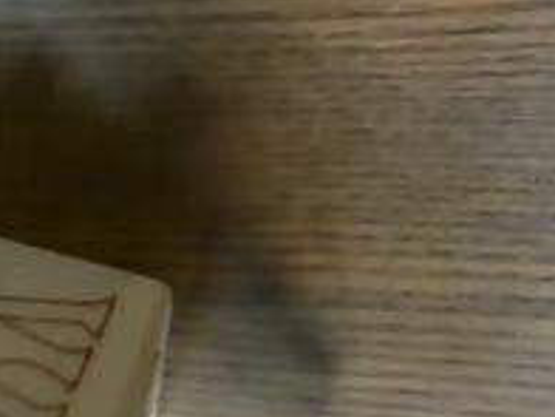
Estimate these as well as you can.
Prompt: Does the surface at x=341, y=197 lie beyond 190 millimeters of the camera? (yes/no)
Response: no

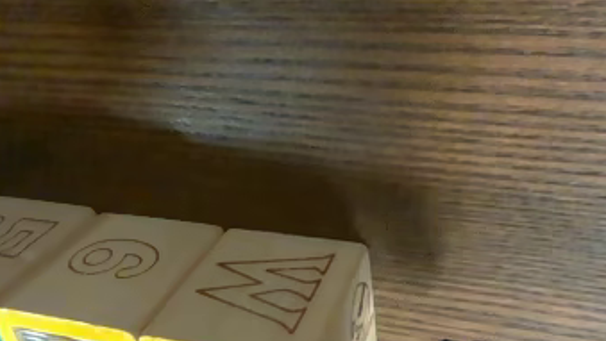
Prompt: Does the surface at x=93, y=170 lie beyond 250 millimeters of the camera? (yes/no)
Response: no

